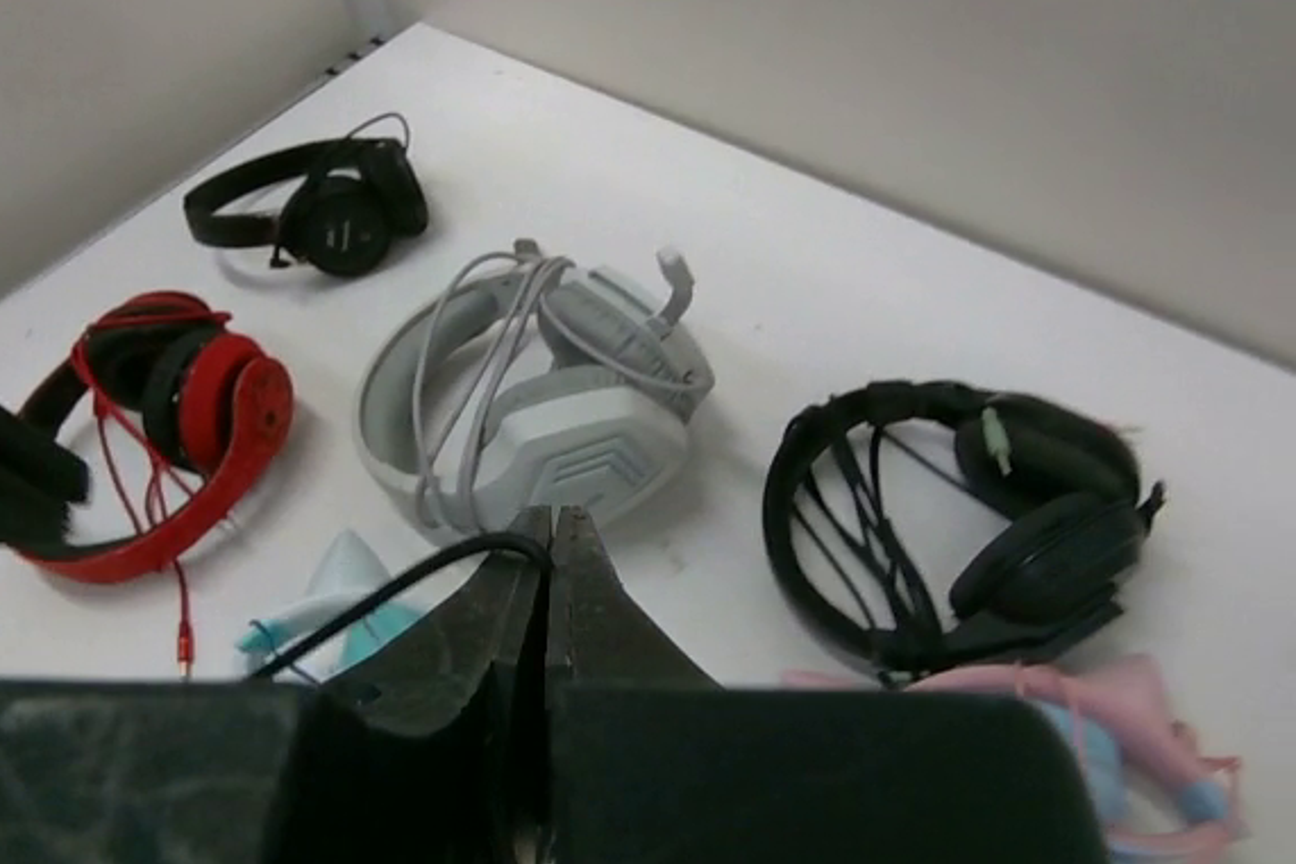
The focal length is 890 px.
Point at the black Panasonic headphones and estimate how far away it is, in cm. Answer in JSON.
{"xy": [1047, 466], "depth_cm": 42.3}
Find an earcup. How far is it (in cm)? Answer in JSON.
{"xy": [1061, 556], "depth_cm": 39.6}
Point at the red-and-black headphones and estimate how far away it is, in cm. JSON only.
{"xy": [209, 395], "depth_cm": 50.3}
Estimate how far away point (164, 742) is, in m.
0.032
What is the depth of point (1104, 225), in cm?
53.4
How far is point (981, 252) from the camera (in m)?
0.596
